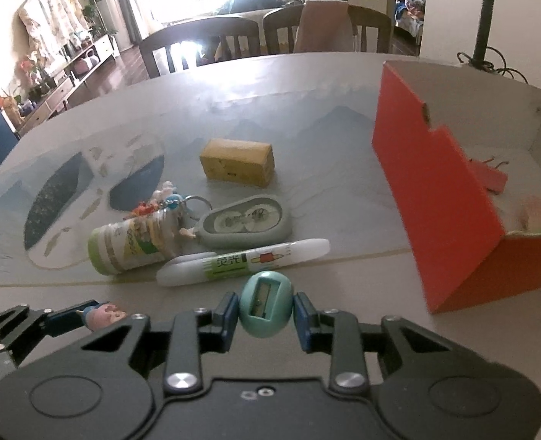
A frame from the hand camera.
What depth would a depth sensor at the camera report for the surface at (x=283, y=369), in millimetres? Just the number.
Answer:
161
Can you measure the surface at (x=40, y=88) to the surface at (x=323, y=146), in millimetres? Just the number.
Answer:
2915
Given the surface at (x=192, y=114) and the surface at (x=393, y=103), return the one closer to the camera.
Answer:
surface at (x=393, y=103)
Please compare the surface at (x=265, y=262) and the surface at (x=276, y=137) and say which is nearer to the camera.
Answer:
surface at (x=265, y=262)
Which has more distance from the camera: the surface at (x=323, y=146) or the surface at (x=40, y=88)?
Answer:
surface at (x=40, y=88)
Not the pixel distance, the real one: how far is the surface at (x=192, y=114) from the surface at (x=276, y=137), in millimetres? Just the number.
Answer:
138
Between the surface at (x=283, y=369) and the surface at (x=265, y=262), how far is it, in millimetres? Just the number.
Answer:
75
